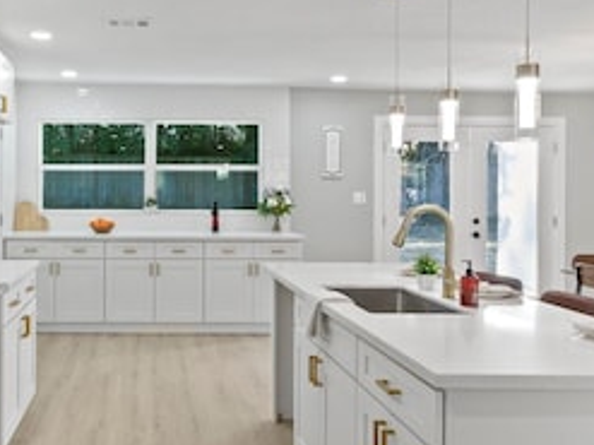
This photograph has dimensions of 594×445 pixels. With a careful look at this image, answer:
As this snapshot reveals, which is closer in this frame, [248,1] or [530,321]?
[530,321]

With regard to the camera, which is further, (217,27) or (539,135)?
(539,135)

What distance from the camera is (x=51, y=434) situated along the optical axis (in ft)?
12.6

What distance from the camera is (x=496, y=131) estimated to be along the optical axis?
812 cm

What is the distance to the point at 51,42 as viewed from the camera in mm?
4690

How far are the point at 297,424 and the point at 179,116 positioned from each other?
4.07 metres

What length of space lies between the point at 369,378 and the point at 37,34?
323 cm

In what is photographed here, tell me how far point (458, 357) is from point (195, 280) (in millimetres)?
4573

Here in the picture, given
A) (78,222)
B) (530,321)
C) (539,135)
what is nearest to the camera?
(530,321)

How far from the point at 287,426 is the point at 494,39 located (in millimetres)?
2874

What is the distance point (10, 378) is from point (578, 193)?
6.54 metres

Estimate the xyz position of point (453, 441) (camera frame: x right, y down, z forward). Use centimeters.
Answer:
(37, 55, 198)

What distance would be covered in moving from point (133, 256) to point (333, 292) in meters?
3.40

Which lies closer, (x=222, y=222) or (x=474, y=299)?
(x=474, y=299)

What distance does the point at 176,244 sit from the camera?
6418mm

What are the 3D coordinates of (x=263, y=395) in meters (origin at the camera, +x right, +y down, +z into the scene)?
(-0.25, 1.12, 4.82)

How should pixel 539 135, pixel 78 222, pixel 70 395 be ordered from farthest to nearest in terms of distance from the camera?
1. pixel 539 135
2. pixel 78 222
3. pixel 70 395

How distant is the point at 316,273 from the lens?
3.98 m

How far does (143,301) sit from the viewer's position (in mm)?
6395

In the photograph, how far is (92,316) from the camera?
6.31 m

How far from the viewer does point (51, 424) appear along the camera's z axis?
3984mm

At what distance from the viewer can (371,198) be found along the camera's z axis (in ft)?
25.4

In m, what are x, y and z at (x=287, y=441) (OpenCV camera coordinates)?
(-0.08, 1.17, 4.00)
